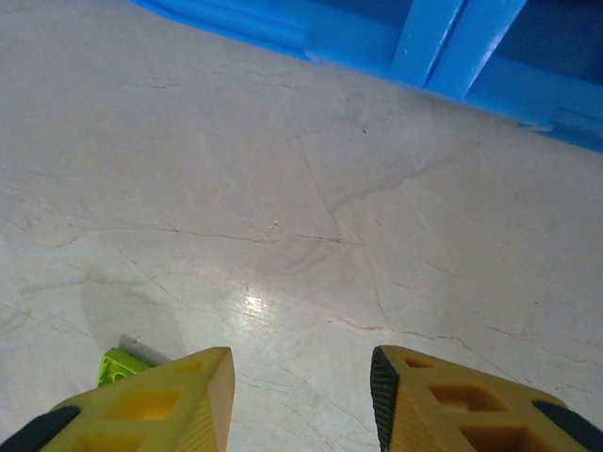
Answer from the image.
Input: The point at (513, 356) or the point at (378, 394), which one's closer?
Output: the point at (378, 394)
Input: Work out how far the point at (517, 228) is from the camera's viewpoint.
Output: approx. 17.5 cm
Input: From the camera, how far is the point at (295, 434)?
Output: approx. 24.2 cm
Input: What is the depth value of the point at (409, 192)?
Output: approx. 18.2 cm
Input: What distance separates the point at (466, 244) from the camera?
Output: approx. 18.3 cm
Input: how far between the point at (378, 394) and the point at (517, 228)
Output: approx. 12.9 cm
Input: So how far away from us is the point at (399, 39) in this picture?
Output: approx. 11.5 cm
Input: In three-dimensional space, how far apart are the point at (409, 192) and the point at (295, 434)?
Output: approx. 17.4 cm
